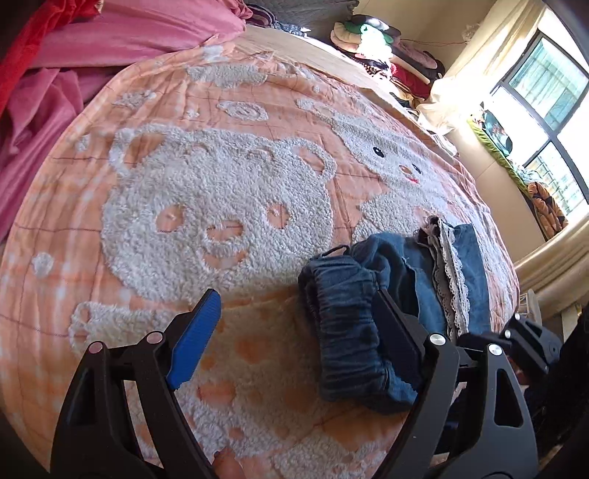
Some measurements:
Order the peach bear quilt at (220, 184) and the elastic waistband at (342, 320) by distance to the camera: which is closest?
elastic waistband
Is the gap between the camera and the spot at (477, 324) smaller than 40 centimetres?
yes
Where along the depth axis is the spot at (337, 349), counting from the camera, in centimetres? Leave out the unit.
11.0
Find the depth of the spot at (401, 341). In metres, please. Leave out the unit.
0.076
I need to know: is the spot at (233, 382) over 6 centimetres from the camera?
yes
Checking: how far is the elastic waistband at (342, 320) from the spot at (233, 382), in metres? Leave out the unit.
0.077
